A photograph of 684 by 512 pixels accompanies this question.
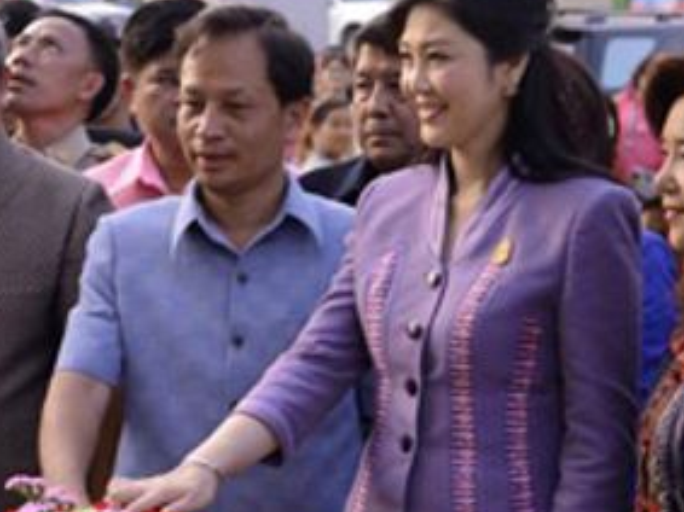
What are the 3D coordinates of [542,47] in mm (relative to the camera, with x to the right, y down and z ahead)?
(294, -306, 3436)

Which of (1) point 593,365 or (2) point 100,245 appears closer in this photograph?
(1) point 593,365

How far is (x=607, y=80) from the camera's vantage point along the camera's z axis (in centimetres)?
1551

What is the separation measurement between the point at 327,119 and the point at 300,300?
16.5 feet

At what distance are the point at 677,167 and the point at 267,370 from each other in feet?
2.41

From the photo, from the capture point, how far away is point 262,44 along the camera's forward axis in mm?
3850

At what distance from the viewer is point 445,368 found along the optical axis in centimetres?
333

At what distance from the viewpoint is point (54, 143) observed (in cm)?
582

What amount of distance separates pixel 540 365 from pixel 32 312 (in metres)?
1.16

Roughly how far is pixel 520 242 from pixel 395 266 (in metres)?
0.22

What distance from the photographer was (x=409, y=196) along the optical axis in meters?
3.53

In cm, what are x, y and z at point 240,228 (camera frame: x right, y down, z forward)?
(-17, -5, 386)

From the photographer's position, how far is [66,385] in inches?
148

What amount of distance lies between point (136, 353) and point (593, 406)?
880mm

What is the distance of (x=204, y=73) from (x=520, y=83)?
2.07ft

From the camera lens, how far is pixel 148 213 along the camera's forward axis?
154 inches

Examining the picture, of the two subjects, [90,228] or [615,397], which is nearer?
[615,397]

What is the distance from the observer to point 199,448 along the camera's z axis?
11.7ft

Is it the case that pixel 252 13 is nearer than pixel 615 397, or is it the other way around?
pixel 615 397

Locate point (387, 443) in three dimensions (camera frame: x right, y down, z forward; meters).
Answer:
(0.07, 0.27, 3.41)

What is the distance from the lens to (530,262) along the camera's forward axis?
10.8 feet
